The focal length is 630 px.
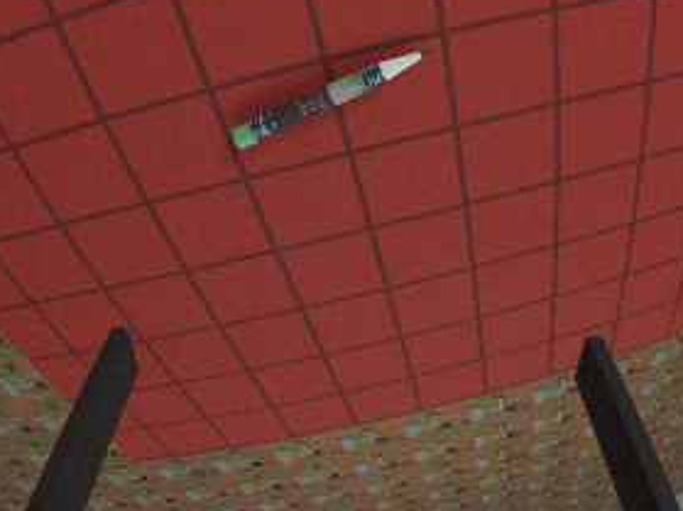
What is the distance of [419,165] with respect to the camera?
319 millimetres

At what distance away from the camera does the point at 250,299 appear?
0.38 meters

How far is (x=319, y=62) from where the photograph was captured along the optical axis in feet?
0.89

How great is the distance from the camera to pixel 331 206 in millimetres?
333

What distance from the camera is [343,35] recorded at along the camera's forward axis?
0.26 m

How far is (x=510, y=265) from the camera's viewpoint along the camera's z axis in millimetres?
386

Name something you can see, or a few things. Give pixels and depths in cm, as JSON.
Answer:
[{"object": "pen", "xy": [321, 99], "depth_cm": 27.3}]

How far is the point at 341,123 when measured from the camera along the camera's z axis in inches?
11.63
